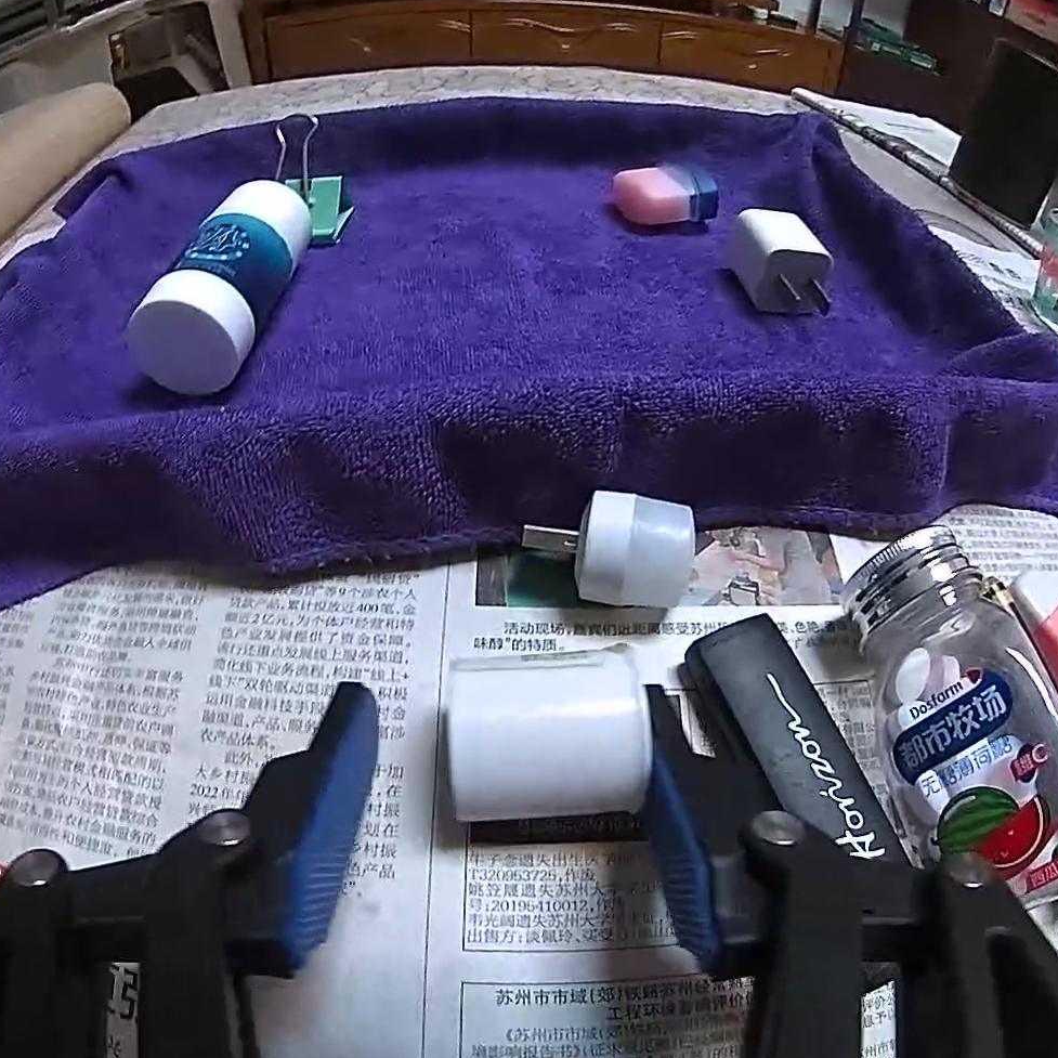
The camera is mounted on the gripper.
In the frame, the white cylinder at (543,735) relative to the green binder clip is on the right.
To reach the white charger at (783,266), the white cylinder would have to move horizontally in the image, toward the right.
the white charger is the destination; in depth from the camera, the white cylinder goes farther
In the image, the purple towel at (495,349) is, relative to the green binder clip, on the right.
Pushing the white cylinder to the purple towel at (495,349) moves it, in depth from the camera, farther
